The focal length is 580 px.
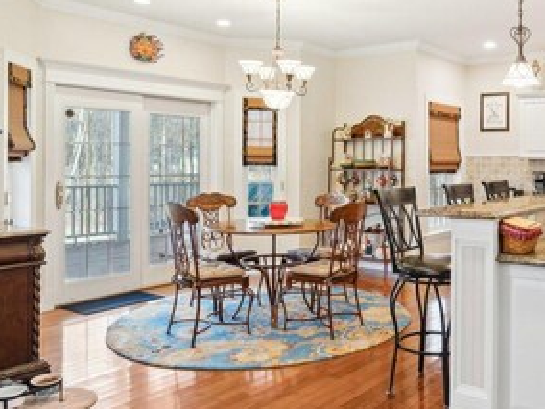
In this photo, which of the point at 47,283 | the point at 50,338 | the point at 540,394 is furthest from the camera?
the point at 47,283

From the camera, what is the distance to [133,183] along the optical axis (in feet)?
20.6

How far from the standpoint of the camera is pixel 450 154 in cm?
705

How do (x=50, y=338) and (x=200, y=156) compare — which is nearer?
(x=50, y=338)

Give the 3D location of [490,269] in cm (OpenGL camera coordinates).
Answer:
(100, -30, -256)

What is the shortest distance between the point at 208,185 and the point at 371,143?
1.92m

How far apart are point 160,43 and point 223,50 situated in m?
0.81

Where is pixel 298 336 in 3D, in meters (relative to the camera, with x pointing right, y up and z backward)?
(0.22, -0.97, -4.46)

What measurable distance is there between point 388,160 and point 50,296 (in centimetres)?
358

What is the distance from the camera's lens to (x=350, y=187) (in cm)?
694

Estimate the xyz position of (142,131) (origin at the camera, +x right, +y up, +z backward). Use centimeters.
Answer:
(-125, 76, -626)

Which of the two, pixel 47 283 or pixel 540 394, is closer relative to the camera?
pixel 540 394

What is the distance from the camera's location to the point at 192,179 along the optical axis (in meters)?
6.76

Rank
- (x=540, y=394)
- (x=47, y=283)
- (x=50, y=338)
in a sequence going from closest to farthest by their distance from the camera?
(x=540, y=394) → (x=50, y=338) → (x=47, y=283)

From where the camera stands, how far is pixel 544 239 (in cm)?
299

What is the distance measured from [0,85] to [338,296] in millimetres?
3335

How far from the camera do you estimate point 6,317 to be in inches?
148

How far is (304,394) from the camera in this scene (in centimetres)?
346

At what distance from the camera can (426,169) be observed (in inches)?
260

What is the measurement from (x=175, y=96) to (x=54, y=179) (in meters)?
1.45

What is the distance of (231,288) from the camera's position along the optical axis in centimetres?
616

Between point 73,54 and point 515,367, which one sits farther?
point 73,54

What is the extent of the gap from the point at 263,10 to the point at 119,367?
3.23 m
